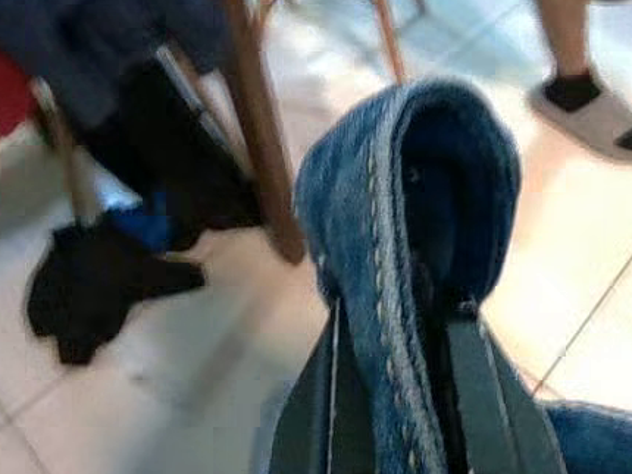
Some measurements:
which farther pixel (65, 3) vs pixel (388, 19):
pixel (388, 19)
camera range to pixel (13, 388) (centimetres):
96.2
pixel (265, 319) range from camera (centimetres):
97.6
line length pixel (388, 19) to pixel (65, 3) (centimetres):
85.0
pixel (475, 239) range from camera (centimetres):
10.3
